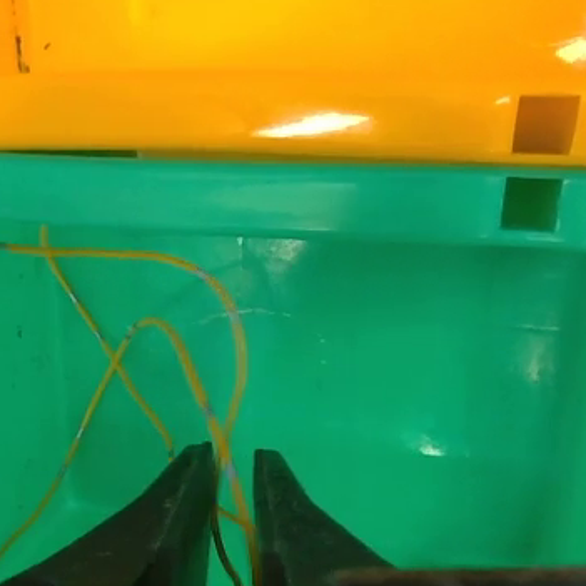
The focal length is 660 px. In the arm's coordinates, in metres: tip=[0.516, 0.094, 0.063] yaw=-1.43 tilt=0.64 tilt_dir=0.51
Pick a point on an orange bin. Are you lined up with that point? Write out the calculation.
Orange bin: at (391, 44)
Spot straight below the gripper: (271, 405)
Error right in the picture ≈ 0.029 m
Error up in the picture ≈ 0.090 m
Picture right, in the arm's axes = (cos(yaw), sin(yaw)) = (cos(-1.43), sin(-1.43)) = (0.140, -0.990)
Picture up, in the arm's axes = (-sin(yaw), cos(yaw)) = (0.990, 0.140)
Move = error right · picture right + error up · picture up = 0.029 · (0.140, -0.990) + 0.090 · (0.990, 0.140) = (0.093, -0.016) m
Target = tip + move = (0.516, 0.094) + (0.093, -0.016) = (0.609, 0.078) m
Distance to move = √(0.093² + (-0.016)²) = 0.094 m
Lined up (within 0.02 m)? 0.094 ≥ 0.02, so no
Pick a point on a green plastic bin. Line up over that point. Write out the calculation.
Green plastic bin: at (506, 359)
Spot straight below the gripper: (271, 405)
Error right in the picture ≈ 0.061 m
Error up in the picture ≈ 0.017 m
Picture right, in the arm's axes = (cos(yaw), sin(yaw)) = (cos(-1.43), sin(-1.43)) = (0.140, -0.990)
Picture up, in the arm's axes = (-sin(yaw), cos(yaw)) = (0.990, 0.140)
Move = error right · picture right + error up · picture up = 0.061 · (0.140, -0.990) + 0.017 · (0.990, 0.140) = (0.025, -0.058) m
Target = tip + move = (0.516, 0.094) + (0.025, -0.058) = (0.541, 0.036) m
Distance to move = √(0.025² + (-0.058)²) = 0.063 m
Lined up to begin with (within 0.02 m)? 0.063 ≥ 0.02, so no
